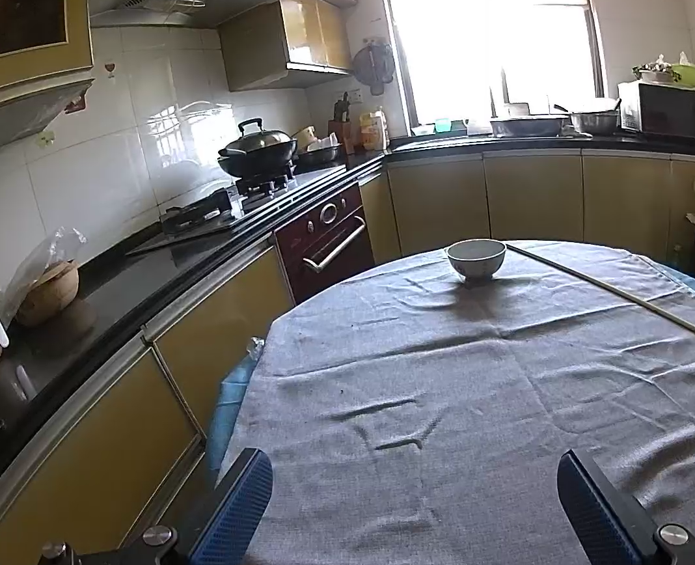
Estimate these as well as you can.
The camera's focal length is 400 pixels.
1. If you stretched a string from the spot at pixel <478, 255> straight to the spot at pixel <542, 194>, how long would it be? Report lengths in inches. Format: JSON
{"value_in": 40.0}
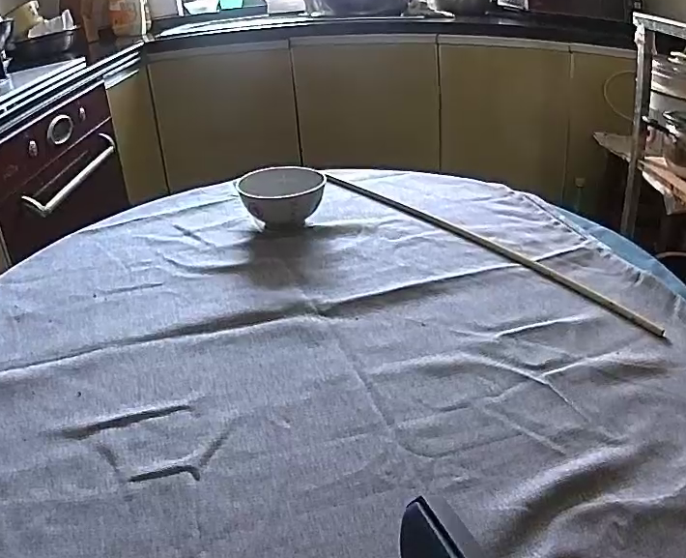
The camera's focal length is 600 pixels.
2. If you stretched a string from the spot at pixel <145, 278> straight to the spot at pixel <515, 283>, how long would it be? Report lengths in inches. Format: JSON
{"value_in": 16.6}
